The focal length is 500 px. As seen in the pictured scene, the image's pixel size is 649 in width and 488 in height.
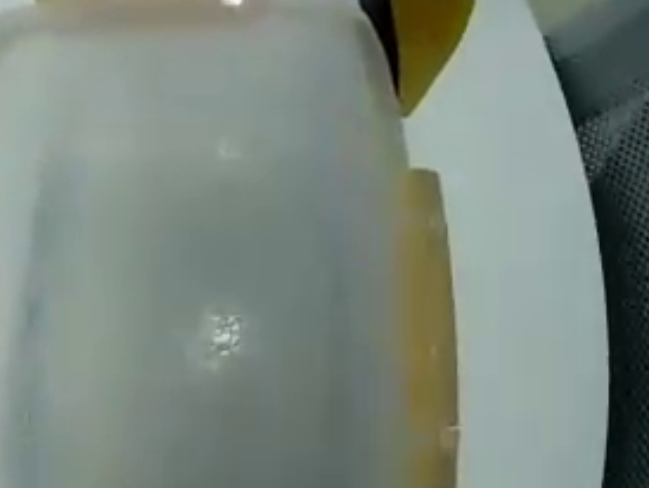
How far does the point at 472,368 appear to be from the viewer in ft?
0.554

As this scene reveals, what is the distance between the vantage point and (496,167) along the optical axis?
19.7cm

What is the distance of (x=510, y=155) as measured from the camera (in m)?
0.201

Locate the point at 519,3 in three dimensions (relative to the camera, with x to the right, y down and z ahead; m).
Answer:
(0.116, -0.129, 0.238)

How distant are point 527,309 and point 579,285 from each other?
0.031m

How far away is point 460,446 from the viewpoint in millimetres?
160

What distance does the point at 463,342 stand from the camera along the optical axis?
17.1 cm

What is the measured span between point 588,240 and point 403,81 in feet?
0.417

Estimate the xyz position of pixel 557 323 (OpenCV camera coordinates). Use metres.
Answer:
(0.094, 0.026, 0.181)

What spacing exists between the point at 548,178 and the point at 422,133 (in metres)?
0.059

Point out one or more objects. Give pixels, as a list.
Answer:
- clear plastic container [164, 347]

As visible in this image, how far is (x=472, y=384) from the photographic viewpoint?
0.167m

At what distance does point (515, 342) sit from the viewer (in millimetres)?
175

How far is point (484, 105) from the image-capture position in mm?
207

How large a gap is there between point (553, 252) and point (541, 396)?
56 millimetres
